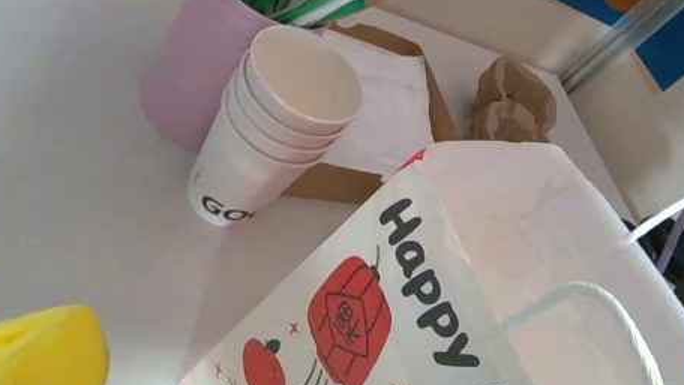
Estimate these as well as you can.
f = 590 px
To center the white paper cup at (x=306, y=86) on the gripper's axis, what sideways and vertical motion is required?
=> To center the white paper cup at (x=306, y=86) on the tool axis, the gripper moves 5.8 cm to the left and 8.1 cm down.
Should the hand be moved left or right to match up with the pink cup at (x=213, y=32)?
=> The pink cup at (x=213, y=32) is positioned to the gripper's left.
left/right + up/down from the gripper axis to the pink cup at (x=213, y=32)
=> In the gripper's frame, pointing the fingers straight at the pink cup at (x=213, y=32) calls for a shift of 13.2 cm to the left and 6.0 cm down.
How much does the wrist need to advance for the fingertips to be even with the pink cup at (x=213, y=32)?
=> Along the gripper's pointing direction, the pink cup at (x=213, y=32) lies ahead of the fingertips by 34.3 cm.
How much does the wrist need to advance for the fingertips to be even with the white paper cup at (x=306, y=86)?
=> Along the gripper's pointing direction, the white paper cup at (x=306, y=86) lies ahead of the fingertips by 29.2 cm.
